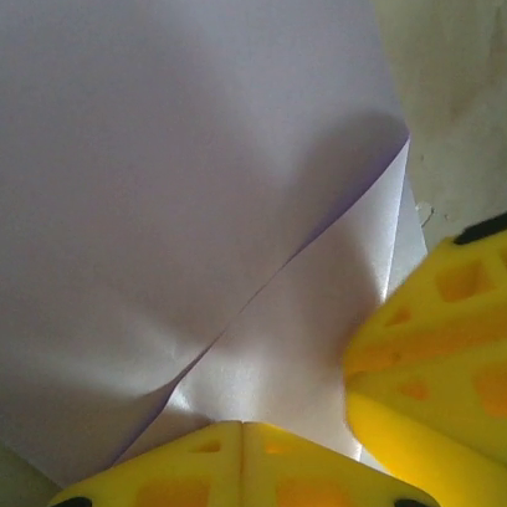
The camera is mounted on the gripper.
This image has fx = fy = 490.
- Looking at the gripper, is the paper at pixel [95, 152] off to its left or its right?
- left
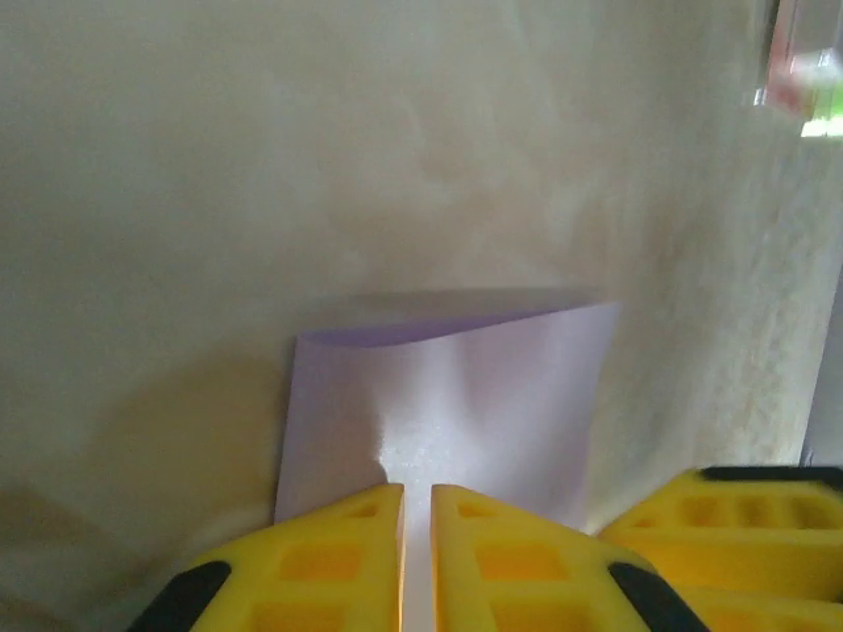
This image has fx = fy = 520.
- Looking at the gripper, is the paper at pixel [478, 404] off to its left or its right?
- right
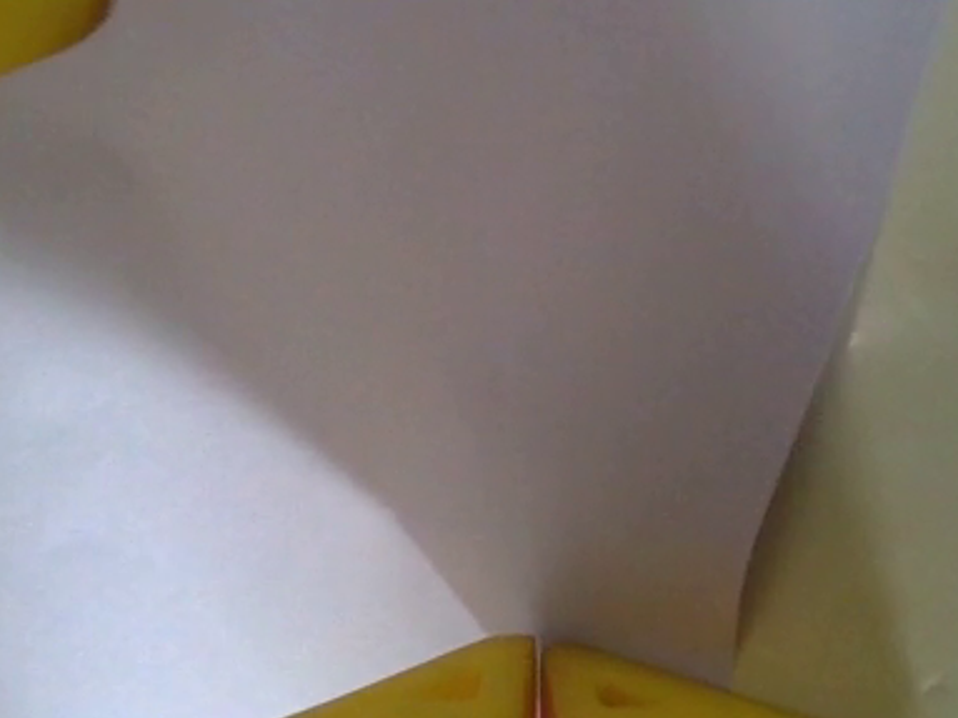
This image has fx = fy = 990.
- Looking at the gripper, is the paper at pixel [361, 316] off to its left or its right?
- left
